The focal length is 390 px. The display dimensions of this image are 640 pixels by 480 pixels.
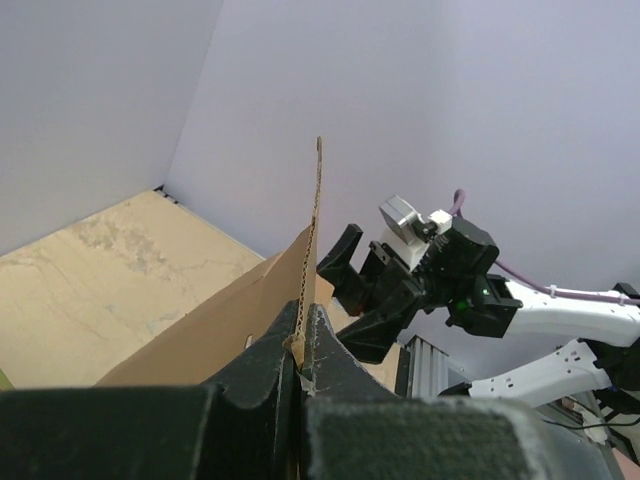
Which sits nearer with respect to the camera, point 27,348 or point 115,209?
point 27,348

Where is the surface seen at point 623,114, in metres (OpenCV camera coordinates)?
(0.516, -0.223, 0.669)

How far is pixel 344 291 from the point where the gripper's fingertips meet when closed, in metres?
0.332

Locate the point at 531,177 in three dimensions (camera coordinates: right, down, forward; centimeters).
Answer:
(39.8, -12.8, 75.2)

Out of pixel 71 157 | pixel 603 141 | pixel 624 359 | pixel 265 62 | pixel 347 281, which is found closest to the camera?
pixel 347 281

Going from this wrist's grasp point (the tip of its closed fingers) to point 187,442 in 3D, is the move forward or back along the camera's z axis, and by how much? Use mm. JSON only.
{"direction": "back", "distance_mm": 117}

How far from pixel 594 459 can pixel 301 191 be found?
0.951 m

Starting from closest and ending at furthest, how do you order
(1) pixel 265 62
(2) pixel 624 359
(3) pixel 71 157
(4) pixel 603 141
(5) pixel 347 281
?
(5) pixel 347 281, (2) pixel 624 359, (3) pixel 71 157, (4) pixel 603 141, (1) pixel 265 62

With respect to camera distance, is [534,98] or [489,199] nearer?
[534,98]

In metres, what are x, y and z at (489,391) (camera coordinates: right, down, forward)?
(0.264, 0.240, 0.627)

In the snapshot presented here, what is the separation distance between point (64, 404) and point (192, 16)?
2.736ft

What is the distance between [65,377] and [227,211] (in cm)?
52.8

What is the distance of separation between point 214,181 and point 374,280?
612 millimetres

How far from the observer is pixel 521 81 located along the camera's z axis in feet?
2.264

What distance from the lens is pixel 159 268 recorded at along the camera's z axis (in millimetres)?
742

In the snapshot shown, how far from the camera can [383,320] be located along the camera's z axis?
391 mm

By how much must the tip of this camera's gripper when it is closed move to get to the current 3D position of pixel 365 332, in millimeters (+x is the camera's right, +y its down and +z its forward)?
(48, 66, 247)

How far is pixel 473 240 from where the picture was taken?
0.431m

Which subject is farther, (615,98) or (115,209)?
(115,209)

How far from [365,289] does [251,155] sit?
545 millimetres

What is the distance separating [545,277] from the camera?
0.827 m

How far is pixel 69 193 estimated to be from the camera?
2.205ft

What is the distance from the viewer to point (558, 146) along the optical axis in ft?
2.354

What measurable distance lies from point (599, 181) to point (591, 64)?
8.25 inches

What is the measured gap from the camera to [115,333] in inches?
23.50

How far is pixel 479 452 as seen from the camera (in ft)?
0.098

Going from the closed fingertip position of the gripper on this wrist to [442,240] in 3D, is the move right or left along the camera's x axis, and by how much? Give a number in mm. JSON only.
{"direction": "right", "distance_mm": 140}
